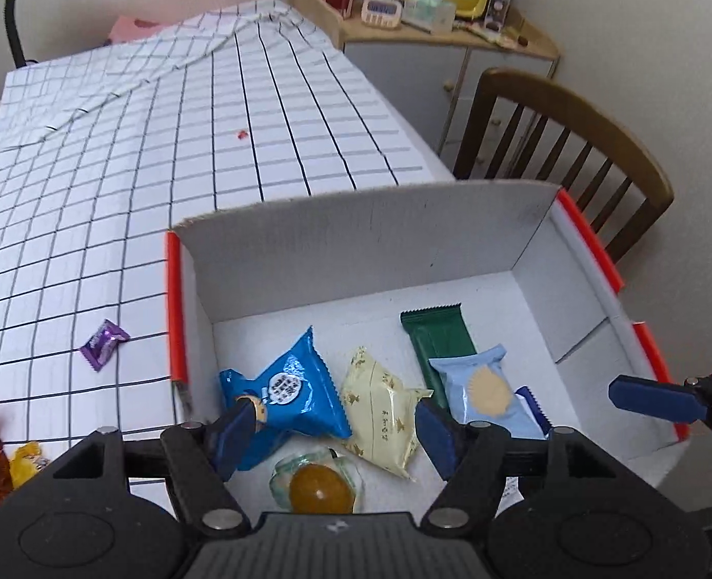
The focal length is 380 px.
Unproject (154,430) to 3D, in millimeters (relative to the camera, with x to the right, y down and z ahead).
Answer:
(-144, 100, 234)

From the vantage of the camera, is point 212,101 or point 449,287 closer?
point 449,287

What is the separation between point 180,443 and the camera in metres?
0.084

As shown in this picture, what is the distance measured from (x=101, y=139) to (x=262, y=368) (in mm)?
420

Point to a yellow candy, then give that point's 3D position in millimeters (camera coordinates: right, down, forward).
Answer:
[30,460], at (-227, 116, 175)

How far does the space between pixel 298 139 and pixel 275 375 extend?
1.034 feet

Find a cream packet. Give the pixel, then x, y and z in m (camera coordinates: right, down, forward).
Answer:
(381,413), at (0.016, 0.075, 0.223)

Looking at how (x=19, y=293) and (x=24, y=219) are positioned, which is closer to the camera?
(x=19, y=293)

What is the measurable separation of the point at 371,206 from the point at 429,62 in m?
0.647

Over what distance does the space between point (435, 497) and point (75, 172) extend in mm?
531

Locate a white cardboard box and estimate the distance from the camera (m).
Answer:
(366, 249), 0.269 m

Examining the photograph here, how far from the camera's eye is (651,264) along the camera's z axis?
71.4cm

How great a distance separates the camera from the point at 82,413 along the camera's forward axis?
0.230 metres

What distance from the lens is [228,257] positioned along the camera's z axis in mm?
234

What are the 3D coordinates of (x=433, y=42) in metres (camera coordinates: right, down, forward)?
(0.164, -0.511, 0.663)

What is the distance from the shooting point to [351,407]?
22.9 centimetres

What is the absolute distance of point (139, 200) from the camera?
1.174 ft

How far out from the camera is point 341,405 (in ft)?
0.712

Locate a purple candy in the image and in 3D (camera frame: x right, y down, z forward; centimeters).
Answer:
[103,344], at (-20.2, 4.1, 25.7)

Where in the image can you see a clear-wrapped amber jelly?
(317, 488)

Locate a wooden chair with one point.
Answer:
(561, 147)

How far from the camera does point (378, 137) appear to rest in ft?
1.475
